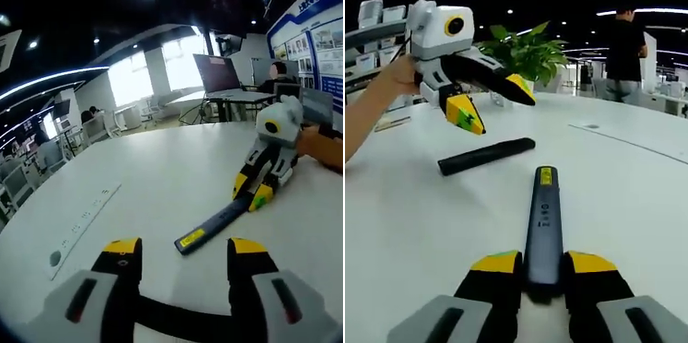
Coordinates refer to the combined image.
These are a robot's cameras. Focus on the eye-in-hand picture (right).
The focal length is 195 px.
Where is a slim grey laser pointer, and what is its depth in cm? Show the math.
Pixel: (543, 217)
Endpoints: (527, 233), (562, 234)
Apparent size = sqrt((562 - 527)**2 + (234 - 233)**2) = 35 px
Actual size ~ 2.3 cm
Distance from the camera = focal length * actual size / apparent size = 195 * 2.3 / 35 = 12.8 cm
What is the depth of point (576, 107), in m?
0.716
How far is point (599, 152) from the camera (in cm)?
29.4
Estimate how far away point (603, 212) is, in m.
0.166
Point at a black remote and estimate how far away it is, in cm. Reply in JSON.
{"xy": [486, 155], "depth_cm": 26.2}
